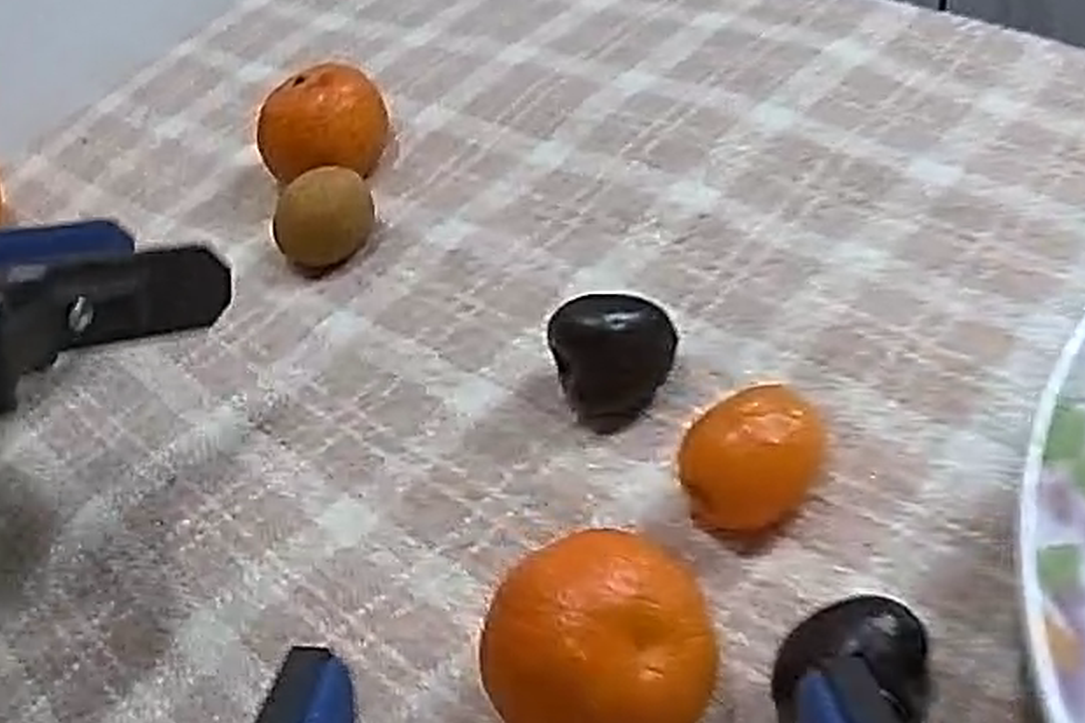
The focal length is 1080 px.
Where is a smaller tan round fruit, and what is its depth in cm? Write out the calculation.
Pixel: (326, 214)
Edge pixels: (277, 245), (368, 191)
Span in pixels = √((368 - 277)² + (245 - 191)²) = 106 px
Actual span ≈ 2.8 cm
Distance = focal length · actual span / span in pixels = 1080 · 2.8 / 106 = 28.5 cm
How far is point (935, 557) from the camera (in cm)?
18.5
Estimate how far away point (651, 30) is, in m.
0.328
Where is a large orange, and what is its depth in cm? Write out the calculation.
Pixel: (599, 657)
Edge pixels: (481, 682), (710, 625)
Span in pixels = √((710 - 481)² + (682 - 625)²) = 236 px
Actual span ≈ 3.6 cm
Distance = focal length · actual span / span in pixels = 1080 · 3.6 / 236 = 16.5 cm
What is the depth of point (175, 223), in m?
0.318
